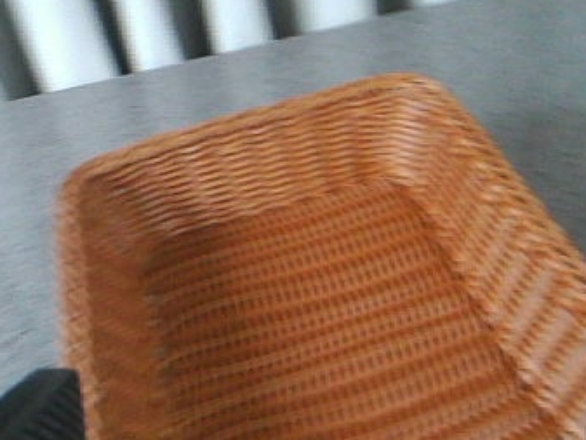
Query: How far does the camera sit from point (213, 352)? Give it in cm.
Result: 46.0
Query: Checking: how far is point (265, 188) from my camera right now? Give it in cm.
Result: 54.1
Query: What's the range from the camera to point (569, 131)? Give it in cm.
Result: 57.5
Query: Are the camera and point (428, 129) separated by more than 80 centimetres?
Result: nope
